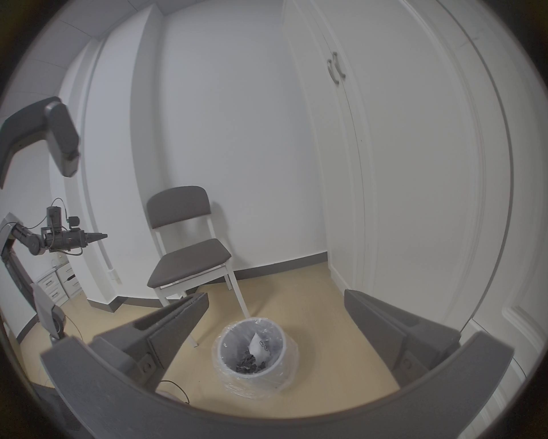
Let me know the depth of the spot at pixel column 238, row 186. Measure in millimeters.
about 987 millimeters
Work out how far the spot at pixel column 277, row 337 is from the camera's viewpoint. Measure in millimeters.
about 423 millimeters
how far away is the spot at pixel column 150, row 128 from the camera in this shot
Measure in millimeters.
about 770 millimeters
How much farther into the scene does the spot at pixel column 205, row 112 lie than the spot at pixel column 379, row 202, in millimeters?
about 470 millimeters
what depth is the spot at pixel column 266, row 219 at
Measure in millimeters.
about 1054 millimeters
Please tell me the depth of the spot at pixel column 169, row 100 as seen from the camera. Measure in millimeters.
about 777 millimeters
